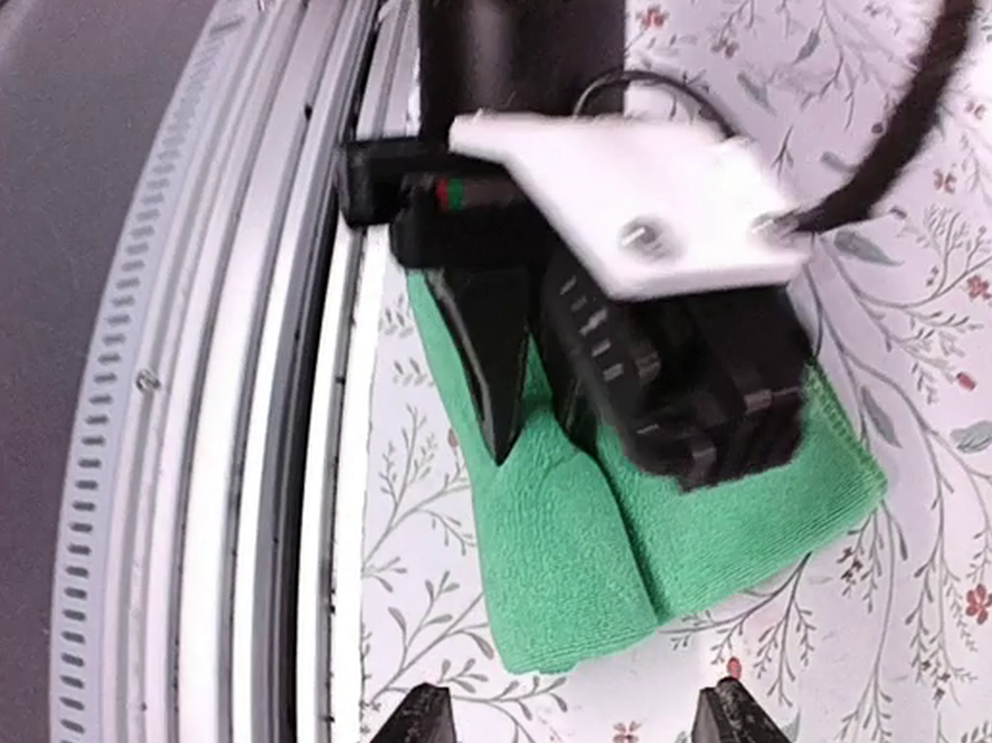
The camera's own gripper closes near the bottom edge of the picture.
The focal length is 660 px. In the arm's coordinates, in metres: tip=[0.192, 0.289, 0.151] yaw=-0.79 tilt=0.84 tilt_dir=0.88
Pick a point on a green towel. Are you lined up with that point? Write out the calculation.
Green towel: at (598, 553)
Where the gripper would land if lowered vertically: (614, 665)
Gap right in the picture ≈ -0.002 m
Gap up in the picture ≈ 0.035 m
Picture right, in the arm's axes = (cos(yaw), sin(yaw)) = (cos(-0.79), sin(-0.79)) = (0.704, -0.710)
Picture up, in the arm's axes = (-sin(yaw), cos(yaw)) = (0.710, 0.704)
Move = gap right × picture right + gap up × picture up = -0.002 × (0.704, -0.710) + 0.035 × (0.710, 0.704) = (0.023, 0.026) m
Goal = tip + move = (0.192, 0.289) + (0.023, 0.026) = (0.215, 0.315) m
Length of the move = √(0.023² + 0.026²) = 0.035 m
Lined up (within 0.02 m)? 0.035 ≥ 0.02, so no
